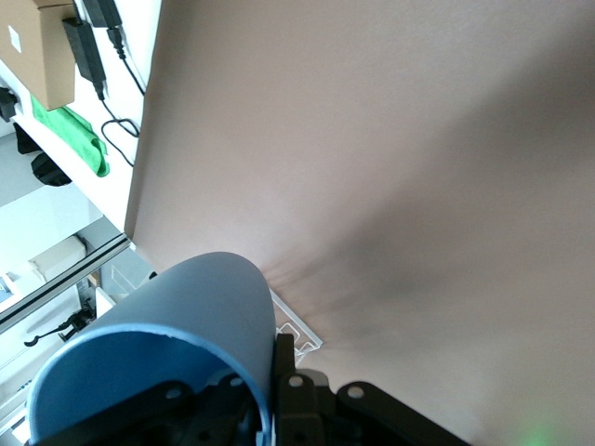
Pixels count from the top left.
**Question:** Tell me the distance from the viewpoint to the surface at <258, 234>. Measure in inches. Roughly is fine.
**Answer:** about 28 inches

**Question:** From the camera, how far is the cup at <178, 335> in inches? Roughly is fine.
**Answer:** about 4 inches

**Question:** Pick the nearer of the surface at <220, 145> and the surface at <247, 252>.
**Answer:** the surface at <220, 145>

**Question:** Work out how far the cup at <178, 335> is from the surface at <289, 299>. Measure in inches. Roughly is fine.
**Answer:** about 28 inches

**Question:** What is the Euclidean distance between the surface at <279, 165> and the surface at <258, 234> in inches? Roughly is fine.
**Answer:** about 8 inches

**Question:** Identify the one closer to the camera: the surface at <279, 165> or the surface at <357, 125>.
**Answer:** the surface at <357, 125>

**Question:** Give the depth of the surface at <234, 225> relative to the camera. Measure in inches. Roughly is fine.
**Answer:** about 30 inches

